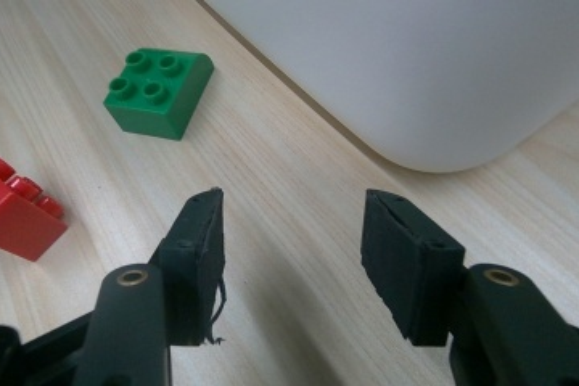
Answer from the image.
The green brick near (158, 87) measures 1.4 inches across.
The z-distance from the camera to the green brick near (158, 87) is 5.8 inches.
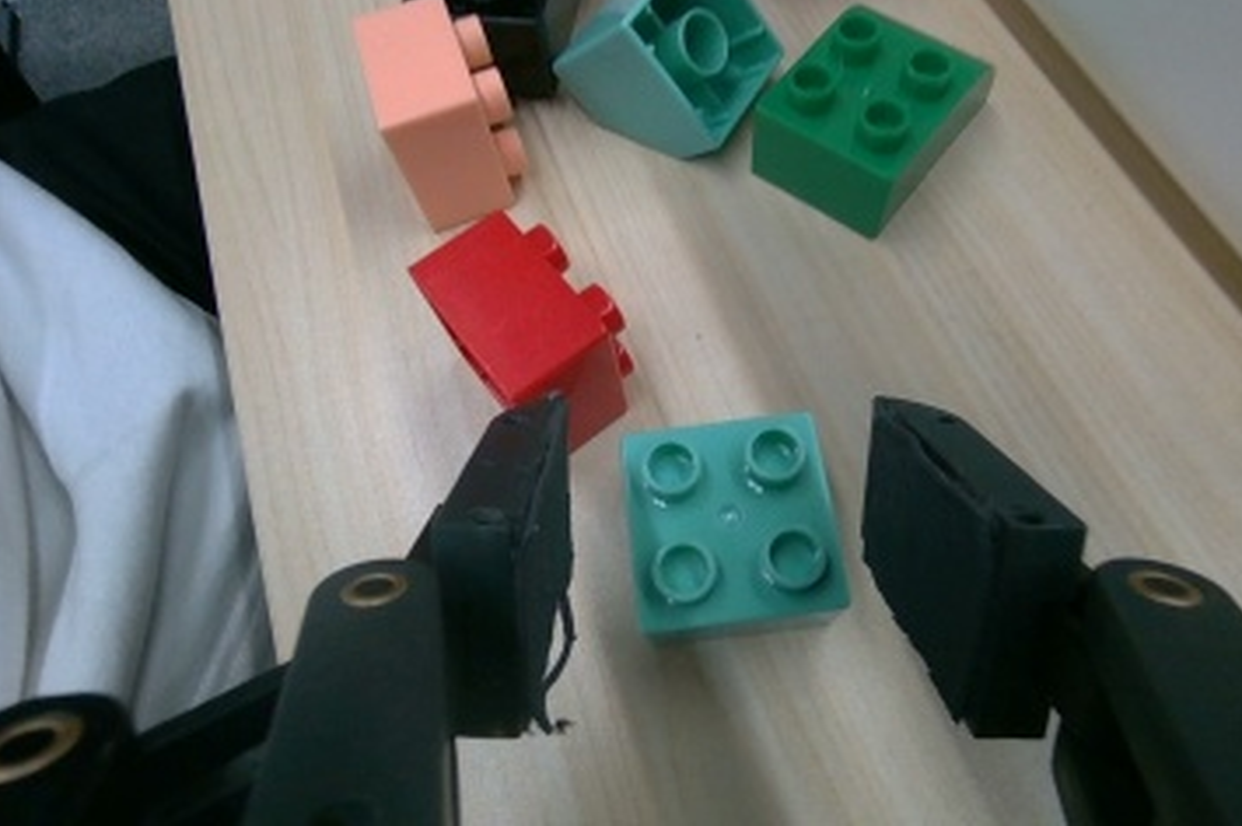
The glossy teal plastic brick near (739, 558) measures 1.2 inches across.
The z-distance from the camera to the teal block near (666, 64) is 6.2 inches.
